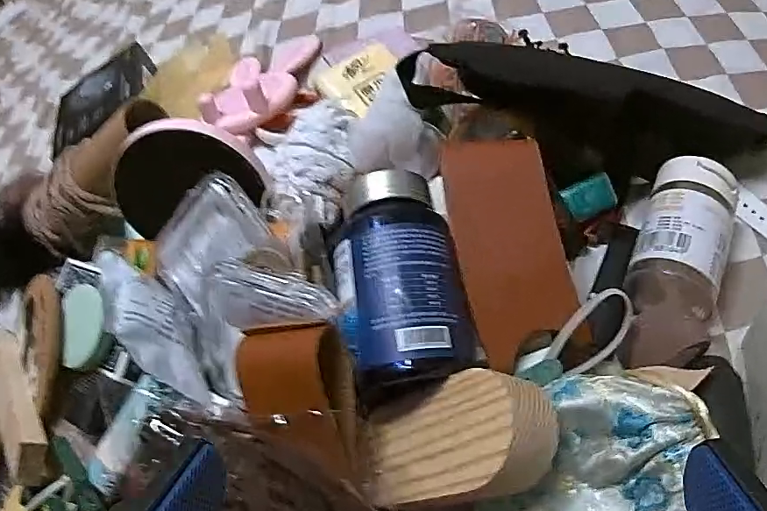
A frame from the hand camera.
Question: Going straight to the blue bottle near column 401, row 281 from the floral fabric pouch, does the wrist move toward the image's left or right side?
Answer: Left.

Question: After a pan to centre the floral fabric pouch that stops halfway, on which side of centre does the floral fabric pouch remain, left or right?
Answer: Right.

